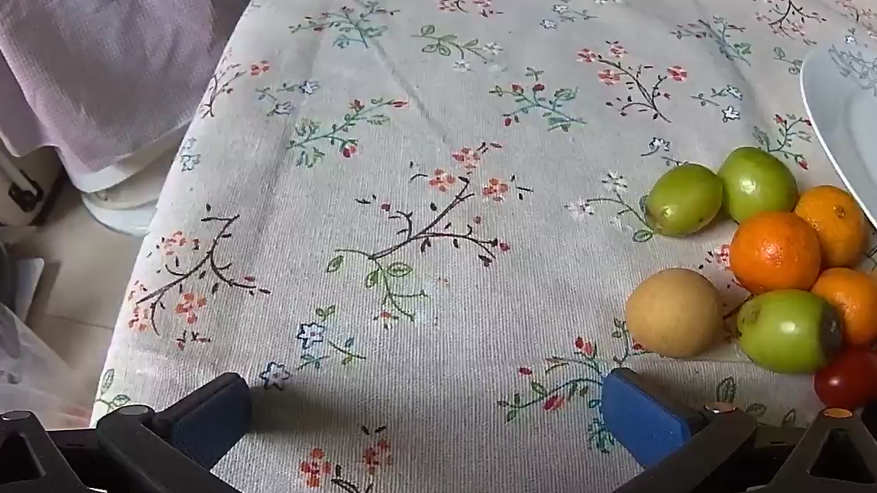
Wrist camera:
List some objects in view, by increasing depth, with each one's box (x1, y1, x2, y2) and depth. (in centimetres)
green jujube fruit: [736, 289, 842, 373]; 13.3 cm
small orange citrus fruit: [730, 211, 821, 294]; 14.9 cm
small orange citrus fruit: [794, 186, 869, 267]; 15.5 cm
green jujube fruit: [718, 146, 799, 223]; 17.1 cm
green jujube fruit: [644, 163, 723, 236]; 17.3 cm

